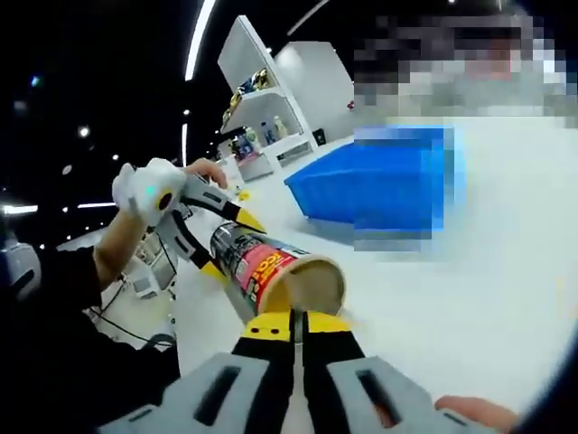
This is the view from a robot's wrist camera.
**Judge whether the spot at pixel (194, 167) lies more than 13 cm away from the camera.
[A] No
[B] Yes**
B

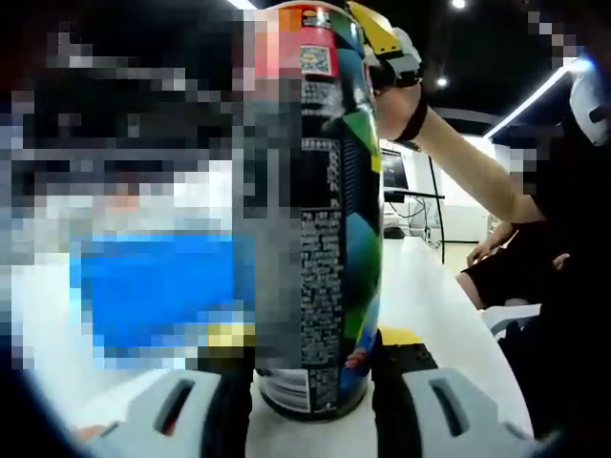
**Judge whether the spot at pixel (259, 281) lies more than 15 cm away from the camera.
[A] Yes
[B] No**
B

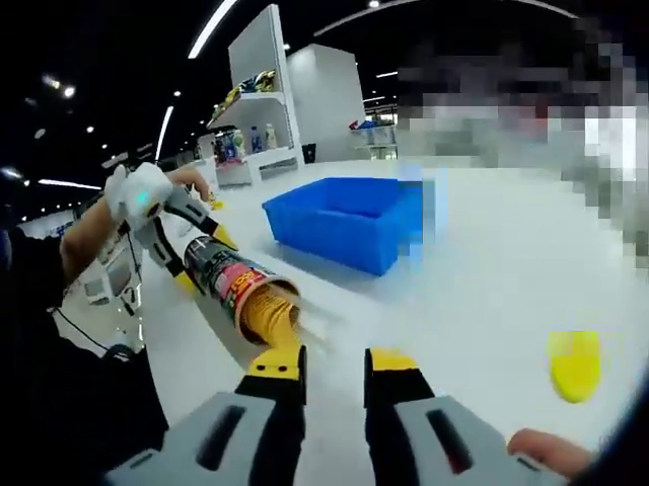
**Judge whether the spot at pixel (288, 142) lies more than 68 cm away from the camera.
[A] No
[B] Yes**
B

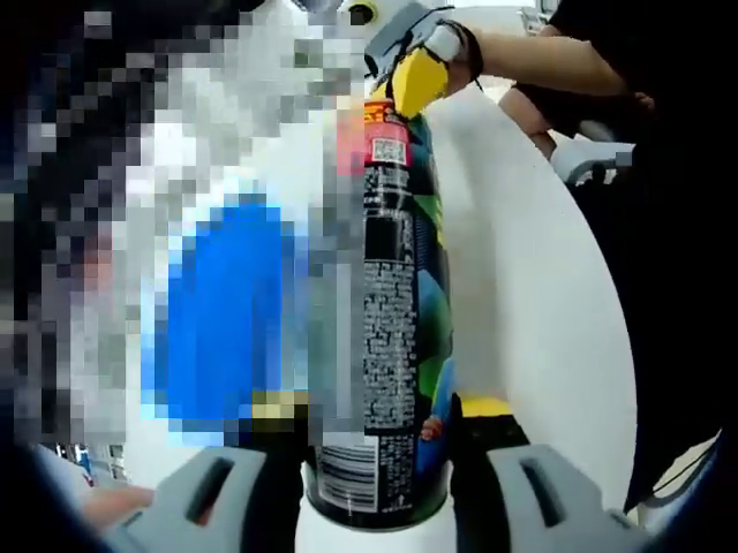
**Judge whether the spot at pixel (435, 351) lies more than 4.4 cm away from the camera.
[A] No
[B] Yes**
B

